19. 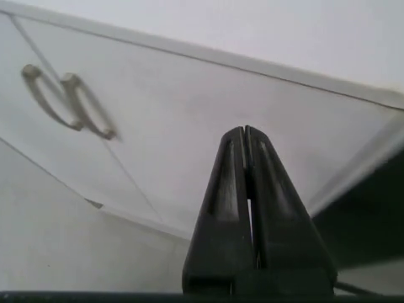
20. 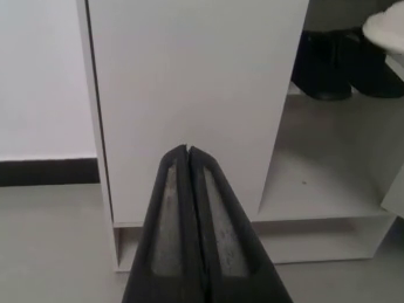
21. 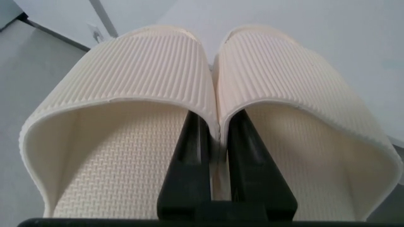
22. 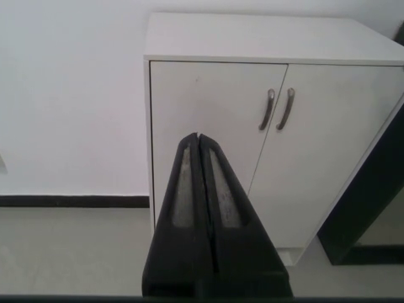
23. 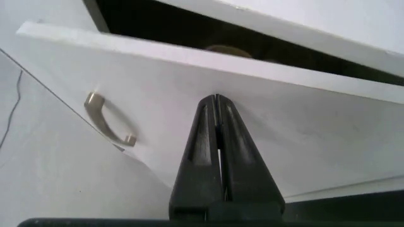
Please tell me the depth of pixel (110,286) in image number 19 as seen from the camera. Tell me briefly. 90.2 cm.
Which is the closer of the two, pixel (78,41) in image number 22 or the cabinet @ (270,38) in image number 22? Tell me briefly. Going with the cabinet @ (270,38) in image number 22.
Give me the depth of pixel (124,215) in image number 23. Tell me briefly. I'd estimate 81.9 cm.
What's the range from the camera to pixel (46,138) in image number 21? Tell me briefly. The depth is 15.0 cm.
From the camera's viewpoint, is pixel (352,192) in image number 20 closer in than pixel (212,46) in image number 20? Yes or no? No
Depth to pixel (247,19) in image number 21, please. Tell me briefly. The depth is 37.8 cm.
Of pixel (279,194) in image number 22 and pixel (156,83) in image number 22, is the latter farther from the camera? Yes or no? No
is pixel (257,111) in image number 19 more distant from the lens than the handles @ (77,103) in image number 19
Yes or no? No
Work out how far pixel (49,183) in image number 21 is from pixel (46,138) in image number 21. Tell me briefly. 3.7 cm
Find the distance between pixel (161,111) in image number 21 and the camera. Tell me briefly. The camera is 19.9 cm from pixel (161,111) in image number 21.
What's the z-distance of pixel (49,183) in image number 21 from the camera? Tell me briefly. Close to 15.9 cm.
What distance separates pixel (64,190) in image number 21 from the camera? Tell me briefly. Looks like 15.6 cm.
